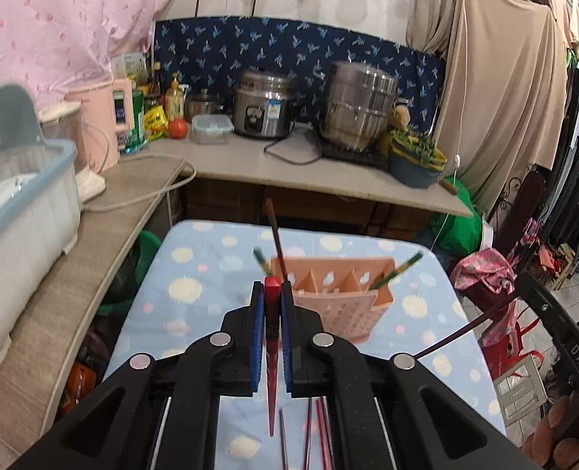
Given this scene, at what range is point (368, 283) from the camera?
401 mm

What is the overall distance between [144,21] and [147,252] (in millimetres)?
972

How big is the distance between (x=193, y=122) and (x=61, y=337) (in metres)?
0.84

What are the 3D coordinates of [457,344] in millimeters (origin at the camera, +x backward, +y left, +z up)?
(-415, -340, -224)

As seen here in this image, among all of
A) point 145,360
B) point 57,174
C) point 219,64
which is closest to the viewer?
point 145,360

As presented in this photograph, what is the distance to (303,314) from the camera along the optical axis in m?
0.10

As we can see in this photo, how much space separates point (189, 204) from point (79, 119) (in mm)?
531

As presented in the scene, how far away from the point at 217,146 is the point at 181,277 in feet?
1.88

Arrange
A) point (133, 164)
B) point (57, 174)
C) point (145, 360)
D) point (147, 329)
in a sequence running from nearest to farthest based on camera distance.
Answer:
point (145, 360)
point (57, 174)
point (147, 329)
point (133, 164)

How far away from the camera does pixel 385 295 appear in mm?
373

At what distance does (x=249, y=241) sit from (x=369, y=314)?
0.32m

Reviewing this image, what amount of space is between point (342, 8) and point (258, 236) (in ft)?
3.93

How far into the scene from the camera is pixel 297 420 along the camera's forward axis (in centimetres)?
29.6

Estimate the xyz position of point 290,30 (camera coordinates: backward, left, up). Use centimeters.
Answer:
(-89.8, -2.1, 89.7)

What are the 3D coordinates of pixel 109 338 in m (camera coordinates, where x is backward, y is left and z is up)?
(-0.525, 0.461, -0.281)

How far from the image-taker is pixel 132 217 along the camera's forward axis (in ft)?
1.52

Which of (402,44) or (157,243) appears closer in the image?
(157,243)

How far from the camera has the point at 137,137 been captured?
2.344ft

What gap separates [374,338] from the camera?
1.370 ft

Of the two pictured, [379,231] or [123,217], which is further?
[379,231]

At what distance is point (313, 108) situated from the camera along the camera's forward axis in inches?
46.33

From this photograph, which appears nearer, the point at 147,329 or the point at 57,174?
the point at 57,174

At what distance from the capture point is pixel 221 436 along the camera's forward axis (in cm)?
26.0
